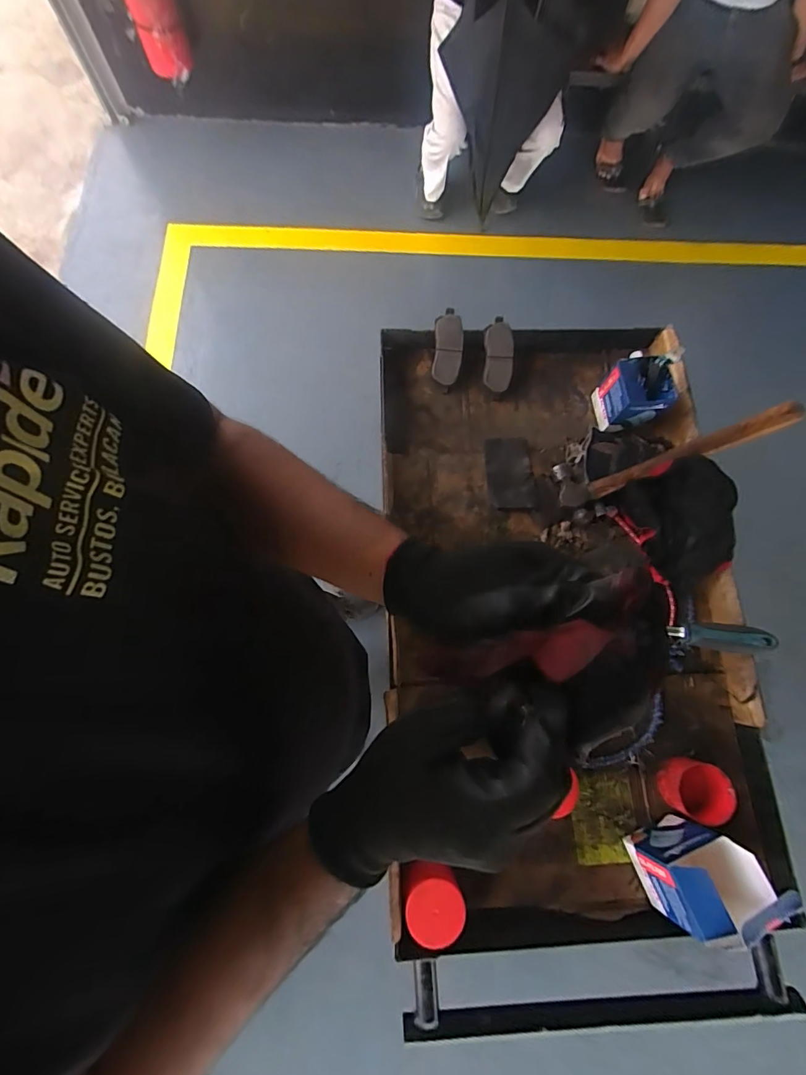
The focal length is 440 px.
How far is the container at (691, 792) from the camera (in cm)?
54.8
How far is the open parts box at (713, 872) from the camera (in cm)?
46.6
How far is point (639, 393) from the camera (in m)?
0.632
